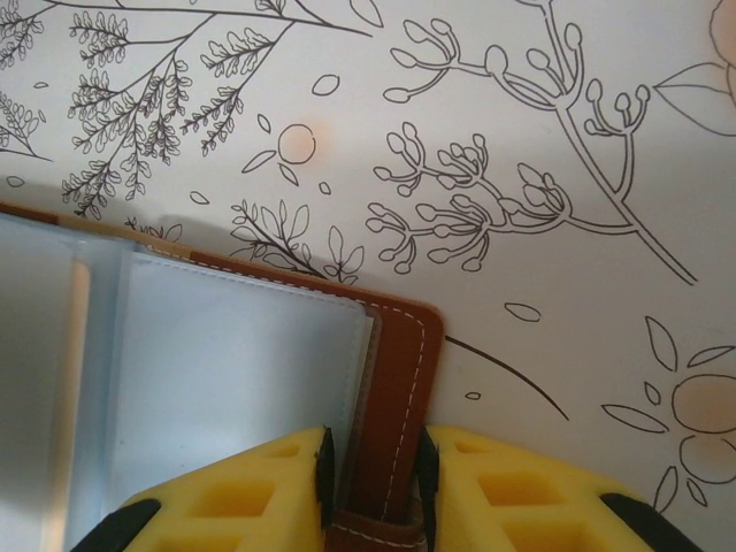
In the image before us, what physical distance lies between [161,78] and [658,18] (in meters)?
0.105

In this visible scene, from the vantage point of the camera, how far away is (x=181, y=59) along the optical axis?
105 millimetres

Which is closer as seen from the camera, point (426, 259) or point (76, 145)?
point (426, 259)

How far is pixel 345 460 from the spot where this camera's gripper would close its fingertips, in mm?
7

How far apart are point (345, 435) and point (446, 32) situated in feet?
0.272

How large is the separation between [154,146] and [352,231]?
0.055 m

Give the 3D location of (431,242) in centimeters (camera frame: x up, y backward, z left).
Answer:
(0.7, -9.1, -1.2)

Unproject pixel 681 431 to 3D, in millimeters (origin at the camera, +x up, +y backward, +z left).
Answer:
(-28, -80, -56)

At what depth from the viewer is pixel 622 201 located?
0.263 ft

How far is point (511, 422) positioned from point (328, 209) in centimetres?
5.7

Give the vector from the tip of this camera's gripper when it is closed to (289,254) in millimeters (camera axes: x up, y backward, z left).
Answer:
(40, -7, 20)

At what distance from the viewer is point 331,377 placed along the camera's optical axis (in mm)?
92

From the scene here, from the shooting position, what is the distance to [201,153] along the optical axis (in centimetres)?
10.5

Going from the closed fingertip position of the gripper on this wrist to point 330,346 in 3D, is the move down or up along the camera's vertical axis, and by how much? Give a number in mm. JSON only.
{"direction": "up", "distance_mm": 21}

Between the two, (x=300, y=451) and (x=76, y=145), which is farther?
(x=76, y=145)

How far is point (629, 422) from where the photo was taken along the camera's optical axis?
8.2 centimetres

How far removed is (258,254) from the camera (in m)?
0.103

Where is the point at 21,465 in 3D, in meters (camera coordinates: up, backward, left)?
(-0.045, -0.106, 0.084)

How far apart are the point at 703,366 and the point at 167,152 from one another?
121 millimetres

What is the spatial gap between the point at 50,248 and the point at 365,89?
0.259ft

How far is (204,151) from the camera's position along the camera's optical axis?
0.105 meters

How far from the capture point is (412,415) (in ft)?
0.297

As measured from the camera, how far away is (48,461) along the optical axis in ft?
0.344

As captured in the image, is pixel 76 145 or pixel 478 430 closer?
pixel 478 430

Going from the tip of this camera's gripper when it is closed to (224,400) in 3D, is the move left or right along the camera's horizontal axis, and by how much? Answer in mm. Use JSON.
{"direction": "left", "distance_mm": 33}
